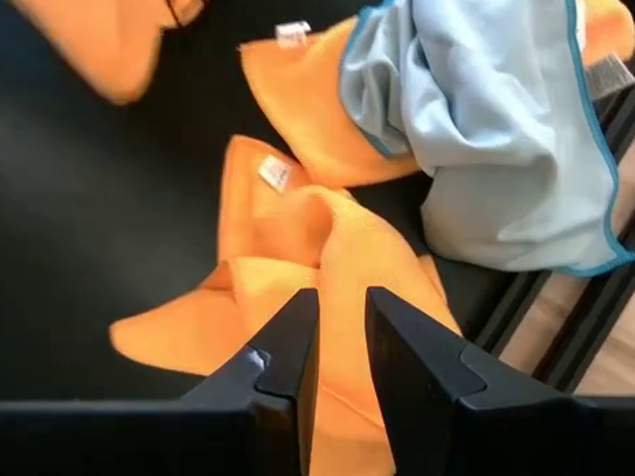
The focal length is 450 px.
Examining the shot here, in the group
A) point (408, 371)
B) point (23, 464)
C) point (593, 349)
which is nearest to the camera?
point (23, 464)

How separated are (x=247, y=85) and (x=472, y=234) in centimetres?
19.1

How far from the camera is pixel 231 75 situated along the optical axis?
0.327 metres

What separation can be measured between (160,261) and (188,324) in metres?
0.049

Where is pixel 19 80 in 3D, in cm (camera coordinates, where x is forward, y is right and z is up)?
(32.4, -22.1, 11.7)

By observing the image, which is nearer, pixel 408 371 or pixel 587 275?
pixel 408 371

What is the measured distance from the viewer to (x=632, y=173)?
1.085 feet

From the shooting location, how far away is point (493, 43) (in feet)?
0.877

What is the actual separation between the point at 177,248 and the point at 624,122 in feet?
1.081

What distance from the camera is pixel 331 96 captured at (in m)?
0.314

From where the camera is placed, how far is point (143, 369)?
0.309m

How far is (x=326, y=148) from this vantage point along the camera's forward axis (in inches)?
12.28

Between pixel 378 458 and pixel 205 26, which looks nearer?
pixel 378 458

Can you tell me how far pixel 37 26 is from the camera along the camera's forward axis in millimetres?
327

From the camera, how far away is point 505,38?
0.885 ft

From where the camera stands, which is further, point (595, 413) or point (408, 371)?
point (408, 371)

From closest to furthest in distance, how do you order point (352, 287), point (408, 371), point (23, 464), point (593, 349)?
point (23, 464), point (408, 371), point (352, 287), point (593, 349)

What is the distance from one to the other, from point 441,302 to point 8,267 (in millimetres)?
302

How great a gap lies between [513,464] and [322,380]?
0.228 m

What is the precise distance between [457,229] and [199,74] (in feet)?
0.705

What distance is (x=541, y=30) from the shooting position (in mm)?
283

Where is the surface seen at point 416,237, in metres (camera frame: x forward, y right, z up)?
(0.321, 0.071, 0.001)

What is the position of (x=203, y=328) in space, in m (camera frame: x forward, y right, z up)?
(0.304, -0.078, -0.062)
